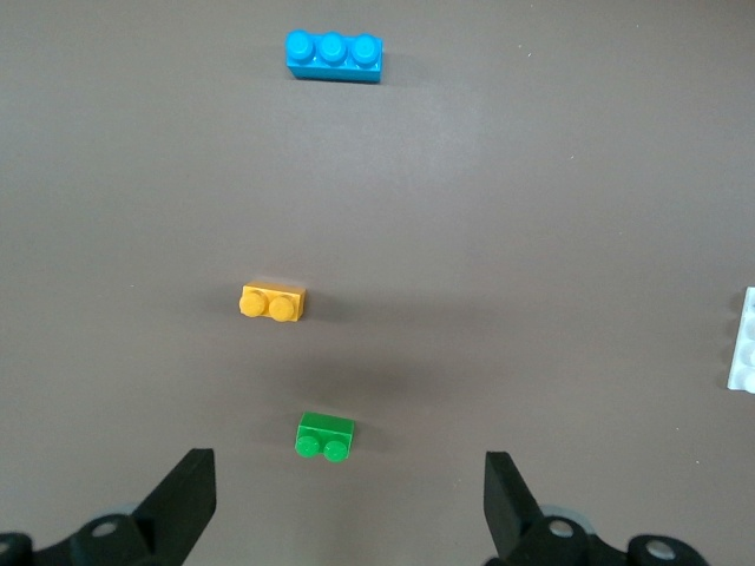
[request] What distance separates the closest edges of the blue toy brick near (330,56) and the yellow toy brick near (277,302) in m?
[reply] 0.22 m
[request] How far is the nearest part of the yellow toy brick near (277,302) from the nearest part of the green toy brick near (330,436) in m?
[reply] 0.12 m
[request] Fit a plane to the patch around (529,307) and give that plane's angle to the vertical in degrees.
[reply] 90 deg
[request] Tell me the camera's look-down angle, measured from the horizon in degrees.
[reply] 80 deg
